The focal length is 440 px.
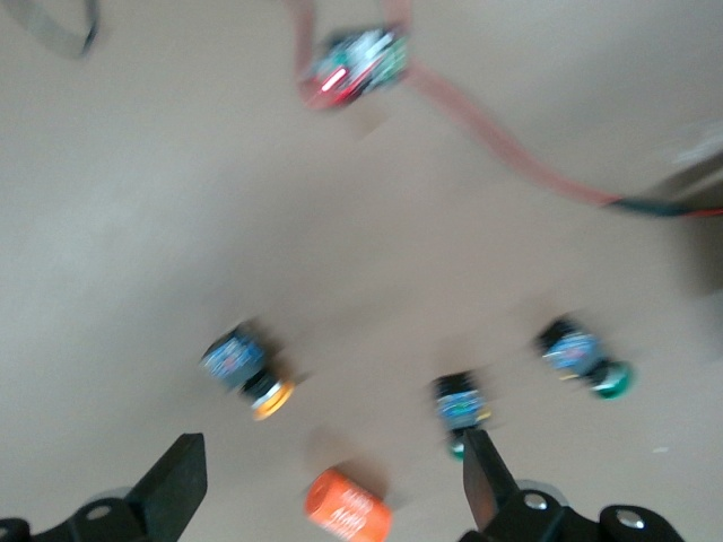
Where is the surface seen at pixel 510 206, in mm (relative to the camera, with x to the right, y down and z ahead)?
(113, -55, 341)

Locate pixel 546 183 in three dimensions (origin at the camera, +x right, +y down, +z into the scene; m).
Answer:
(0.138, -0.071, 0.333)

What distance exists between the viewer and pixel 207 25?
293mm

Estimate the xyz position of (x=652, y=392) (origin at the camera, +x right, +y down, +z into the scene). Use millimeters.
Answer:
(272, 110, 411)

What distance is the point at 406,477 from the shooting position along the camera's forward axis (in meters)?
0.459

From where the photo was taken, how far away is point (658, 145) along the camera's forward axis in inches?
12.61

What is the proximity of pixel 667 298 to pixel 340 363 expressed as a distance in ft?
0.948

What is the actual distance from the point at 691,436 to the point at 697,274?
18.1 centimetres

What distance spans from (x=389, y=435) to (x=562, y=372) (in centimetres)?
17.6

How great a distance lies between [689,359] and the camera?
39.6 cm

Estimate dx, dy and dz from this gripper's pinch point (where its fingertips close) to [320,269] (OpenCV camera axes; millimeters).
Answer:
(-27, -68, 200)

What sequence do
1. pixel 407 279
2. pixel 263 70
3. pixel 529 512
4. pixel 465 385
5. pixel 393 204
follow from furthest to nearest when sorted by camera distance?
pixel 465 385 → pixel 407 279 → pixel 393 204 → pixel 263 70 → pixel 529 512

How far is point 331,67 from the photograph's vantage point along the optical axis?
29.5 centimetres

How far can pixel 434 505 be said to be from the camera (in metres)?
0.475

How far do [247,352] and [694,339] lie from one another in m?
0.395

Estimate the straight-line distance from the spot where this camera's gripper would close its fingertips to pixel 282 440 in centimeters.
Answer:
30.5

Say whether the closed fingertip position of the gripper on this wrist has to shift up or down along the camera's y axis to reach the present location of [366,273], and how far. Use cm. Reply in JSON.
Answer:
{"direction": "up", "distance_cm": 6.4}

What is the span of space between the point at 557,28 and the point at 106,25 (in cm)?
30.4

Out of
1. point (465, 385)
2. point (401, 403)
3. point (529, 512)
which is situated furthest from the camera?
point (401, 403)

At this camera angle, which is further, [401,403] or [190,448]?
[401,403]

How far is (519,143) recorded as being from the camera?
12.66 inches

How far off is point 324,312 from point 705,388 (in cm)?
36.4

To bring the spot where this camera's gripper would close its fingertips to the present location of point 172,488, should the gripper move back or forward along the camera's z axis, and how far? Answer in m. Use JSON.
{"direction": "back", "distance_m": 0.041}

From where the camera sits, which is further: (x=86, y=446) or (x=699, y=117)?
(x=86, y=446)

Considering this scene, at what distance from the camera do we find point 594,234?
34.9 centimetres

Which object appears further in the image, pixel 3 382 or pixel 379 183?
pixel 3 382

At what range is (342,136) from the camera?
321 mm
